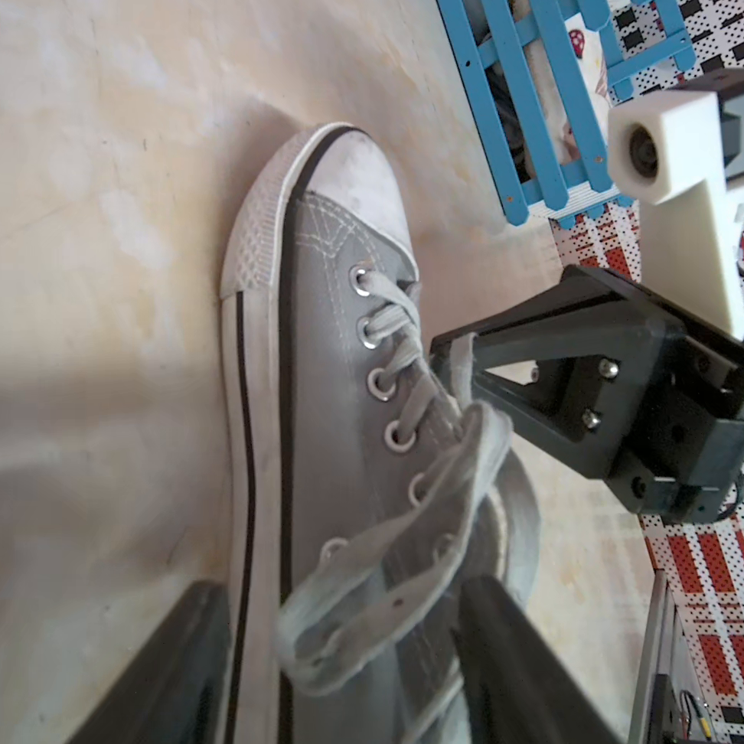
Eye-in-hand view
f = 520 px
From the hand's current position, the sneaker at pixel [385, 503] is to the right.
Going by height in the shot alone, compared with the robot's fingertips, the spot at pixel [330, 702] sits lower.
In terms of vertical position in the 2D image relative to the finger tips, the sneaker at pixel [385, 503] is further up.
